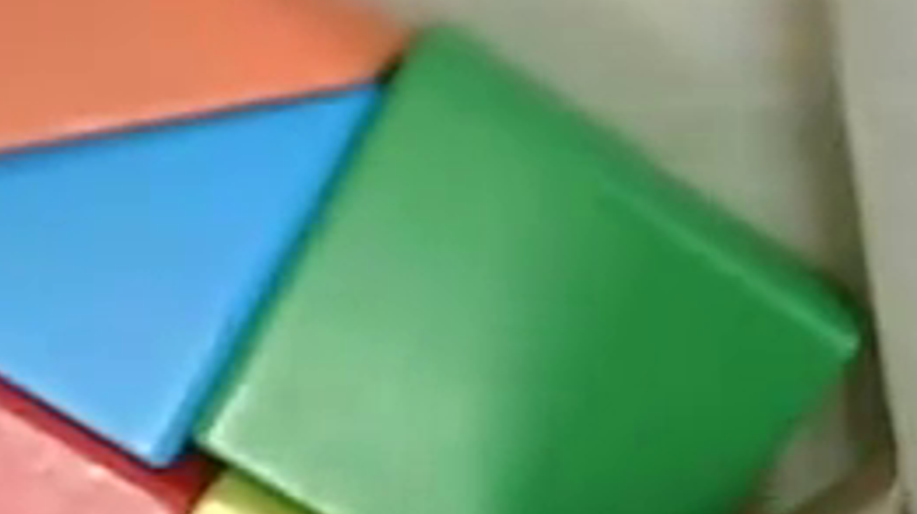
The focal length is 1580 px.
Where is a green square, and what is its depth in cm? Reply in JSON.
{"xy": [526, 365], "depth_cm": 11.2}
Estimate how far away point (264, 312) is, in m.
0.11
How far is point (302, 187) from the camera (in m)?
0.11
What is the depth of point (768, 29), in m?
0.11
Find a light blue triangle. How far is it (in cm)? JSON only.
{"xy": [99, 270], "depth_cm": 11.0}
